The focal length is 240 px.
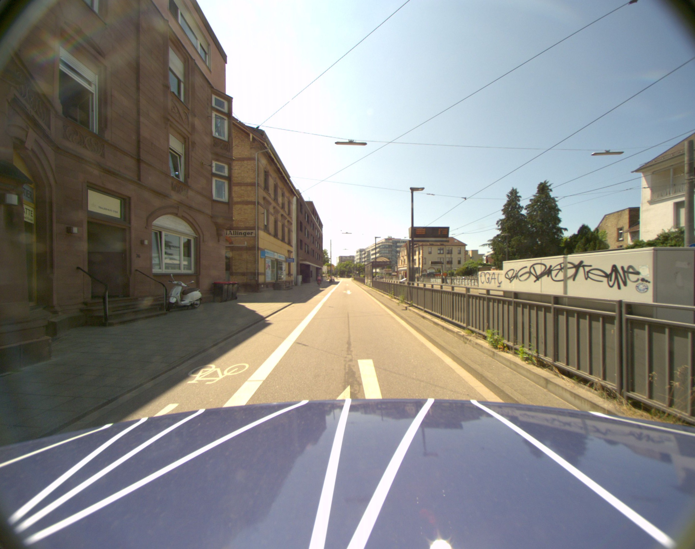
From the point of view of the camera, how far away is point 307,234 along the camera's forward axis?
44769 mm

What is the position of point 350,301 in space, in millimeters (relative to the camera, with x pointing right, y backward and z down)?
(102, -14888, 1479)

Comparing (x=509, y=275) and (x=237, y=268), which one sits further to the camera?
(x=237, y=268)

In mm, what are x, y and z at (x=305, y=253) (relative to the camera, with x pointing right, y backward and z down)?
(-7451, -41441, -4078)

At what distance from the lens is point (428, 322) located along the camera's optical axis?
276 inches

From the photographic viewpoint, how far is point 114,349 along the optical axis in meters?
5.16

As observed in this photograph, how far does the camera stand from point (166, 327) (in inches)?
287

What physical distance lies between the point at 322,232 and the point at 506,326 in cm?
7015

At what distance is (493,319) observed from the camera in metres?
4.06

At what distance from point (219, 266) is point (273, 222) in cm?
1143

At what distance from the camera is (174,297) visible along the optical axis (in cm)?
908

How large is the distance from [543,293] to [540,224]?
151 feet

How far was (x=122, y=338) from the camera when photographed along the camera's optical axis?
237 inches

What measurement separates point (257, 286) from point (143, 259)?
11.7m

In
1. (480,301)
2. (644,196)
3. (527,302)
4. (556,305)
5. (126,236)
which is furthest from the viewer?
(644,196)

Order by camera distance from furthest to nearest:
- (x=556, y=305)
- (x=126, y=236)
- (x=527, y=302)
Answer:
1. (x=126, y=236)
2. (x=527, y=302)
3. (x=556, y=305)

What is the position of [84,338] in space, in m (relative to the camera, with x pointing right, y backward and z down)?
(-6.44, -5.94, 1.48)

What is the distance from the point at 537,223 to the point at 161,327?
49.8m

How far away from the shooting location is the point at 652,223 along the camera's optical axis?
19.7 meters

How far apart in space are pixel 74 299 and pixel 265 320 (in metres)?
5.00

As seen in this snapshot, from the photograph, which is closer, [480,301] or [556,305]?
[556,305]

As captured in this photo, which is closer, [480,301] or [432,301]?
[480,301]

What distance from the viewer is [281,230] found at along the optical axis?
27407mm
